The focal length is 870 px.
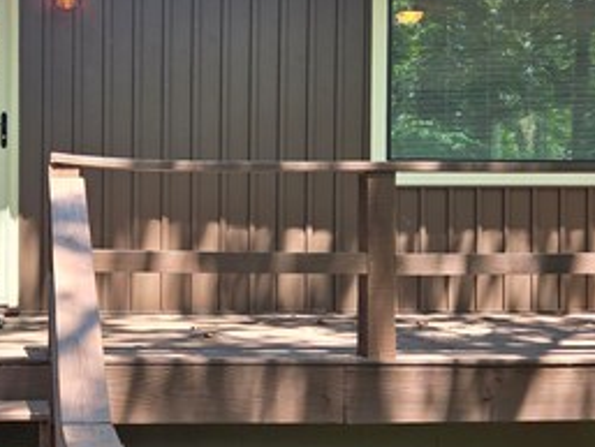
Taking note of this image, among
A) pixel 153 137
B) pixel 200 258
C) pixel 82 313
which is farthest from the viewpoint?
pixel 153 137

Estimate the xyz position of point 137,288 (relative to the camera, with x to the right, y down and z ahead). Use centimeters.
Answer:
(-85, 35, 457)

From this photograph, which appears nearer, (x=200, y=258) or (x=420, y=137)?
(x=200, y=258)

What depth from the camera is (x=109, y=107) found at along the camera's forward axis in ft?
14.9

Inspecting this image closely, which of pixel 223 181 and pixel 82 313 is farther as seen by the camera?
pixel 223 181

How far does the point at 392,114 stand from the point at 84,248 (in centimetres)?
275

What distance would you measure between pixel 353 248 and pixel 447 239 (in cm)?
53

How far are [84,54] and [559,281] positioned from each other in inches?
113

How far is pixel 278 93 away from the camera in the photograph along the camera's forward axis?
15.8 ft

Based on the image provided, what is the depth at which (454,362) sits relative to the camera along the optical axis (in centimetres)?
341

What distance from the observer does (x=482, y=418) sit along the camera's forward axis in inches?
136

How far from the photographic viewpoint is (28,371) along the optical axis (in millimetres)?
3076

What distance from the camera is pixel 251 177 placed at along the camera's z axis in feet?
15.5

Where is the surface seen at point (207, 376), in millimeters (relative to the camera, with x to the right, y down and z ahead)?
(-335, 564, 3199)

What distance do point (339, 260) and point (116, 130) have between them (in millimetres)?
1882

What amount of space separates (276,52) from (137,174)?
1.01 m

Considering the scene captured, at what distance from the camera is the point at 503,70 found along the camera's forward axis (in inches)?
204

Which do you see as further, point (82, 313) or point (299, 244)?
point (299, 244)

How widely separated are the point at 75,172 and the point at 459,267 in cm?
144

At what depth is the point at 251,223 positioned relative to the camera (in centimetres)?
477

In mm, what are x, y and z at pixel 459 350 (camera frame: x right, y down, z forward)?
(621, 508, 3630)

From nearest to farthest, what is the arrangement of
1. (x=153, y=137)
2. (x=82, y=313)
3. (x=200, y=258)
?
(x=82, y=313)
(x=200, y=258)
(x=153, y=137)

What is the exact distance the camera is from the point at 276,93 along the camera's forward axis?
4.81 m
